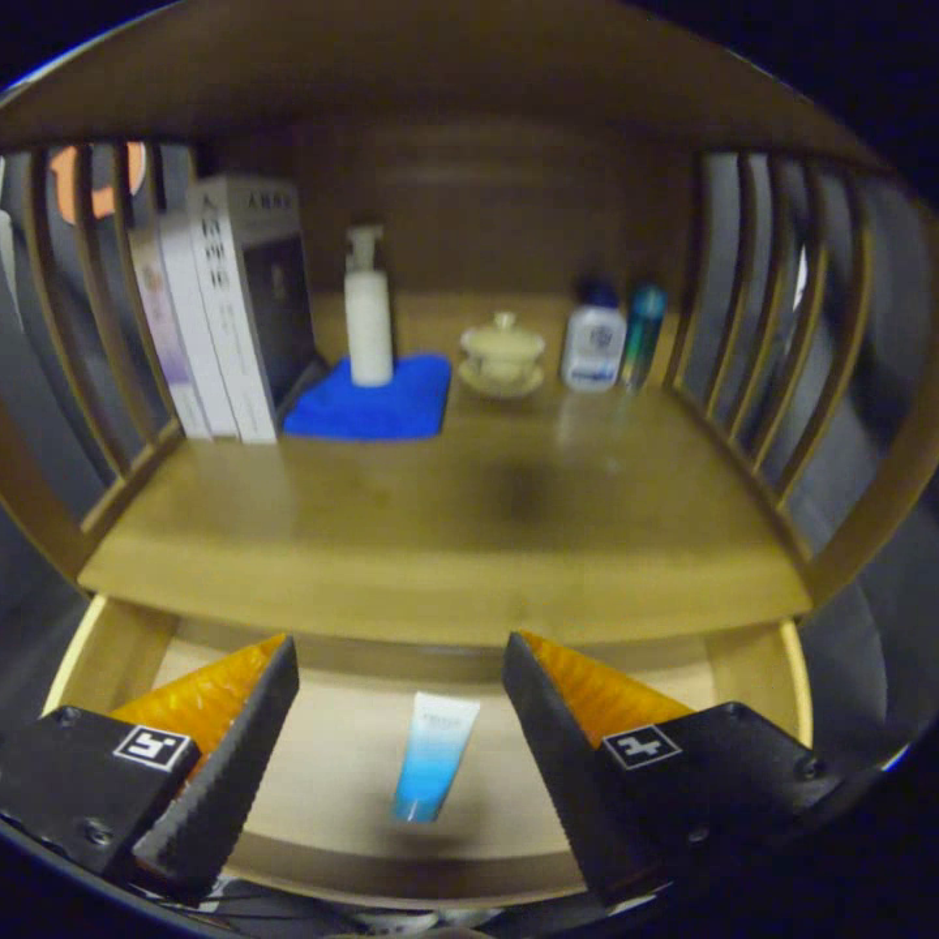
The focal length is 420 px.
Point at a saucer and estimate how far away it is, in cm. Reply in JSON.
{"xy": [504, 389], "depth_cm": 38.8}
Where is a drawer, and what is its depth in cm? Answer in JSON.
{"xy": [110, 652], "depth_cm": 21.9}
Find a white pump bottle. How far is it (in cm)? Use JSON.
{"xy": [368, 307], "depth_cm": 36.7}
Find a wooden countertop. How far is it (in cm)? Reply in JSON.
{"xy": [449, 535], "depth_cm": 25.8}
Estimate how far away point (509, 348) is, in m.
0.361
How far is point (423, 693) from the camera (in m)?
0.266
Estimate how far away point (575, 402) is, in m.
0.395
